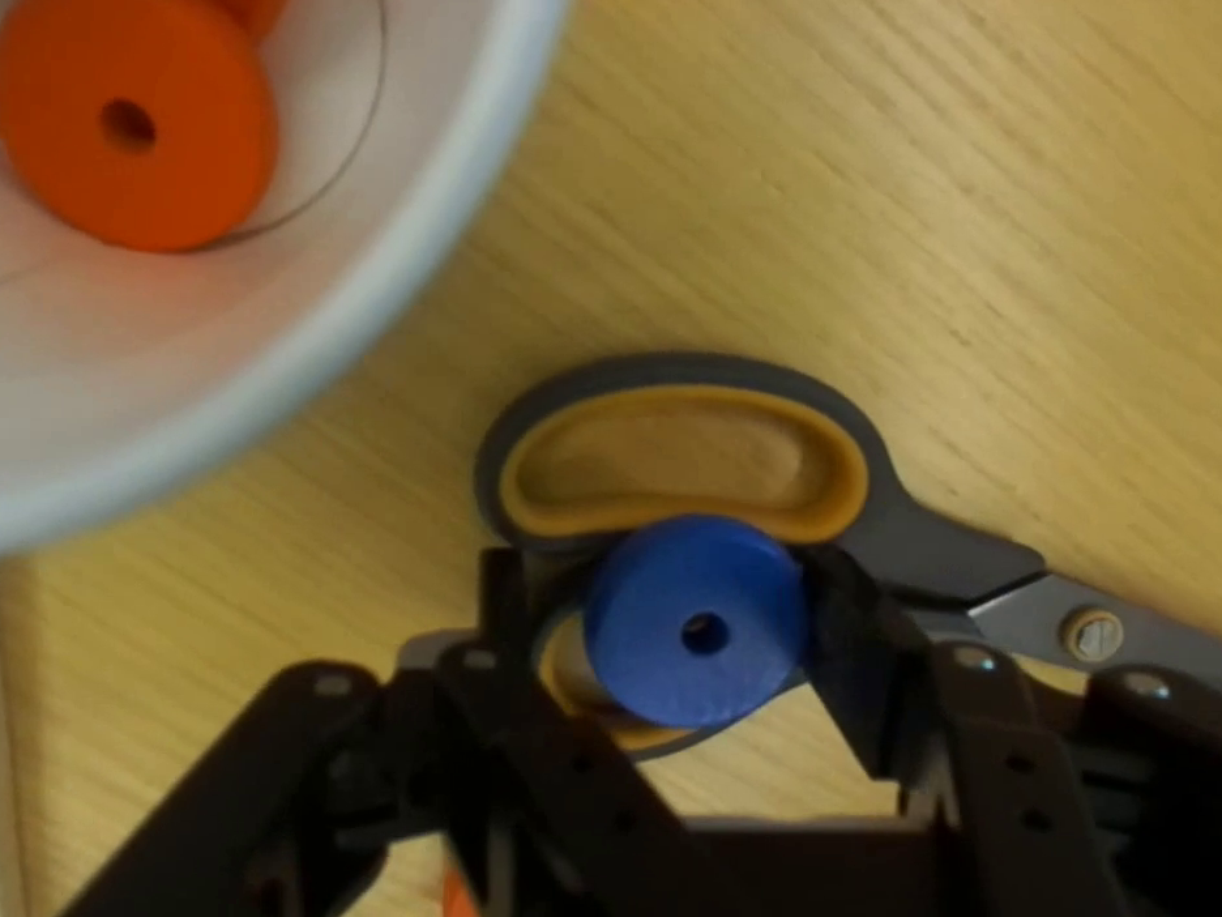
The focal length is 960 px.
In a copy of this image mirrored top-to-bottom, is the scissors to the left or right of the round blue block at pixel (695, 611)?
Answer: right
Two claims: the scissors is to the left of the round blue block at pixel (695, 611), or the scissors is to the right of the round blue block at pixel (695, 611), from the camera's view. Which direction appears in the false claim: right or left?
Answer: left
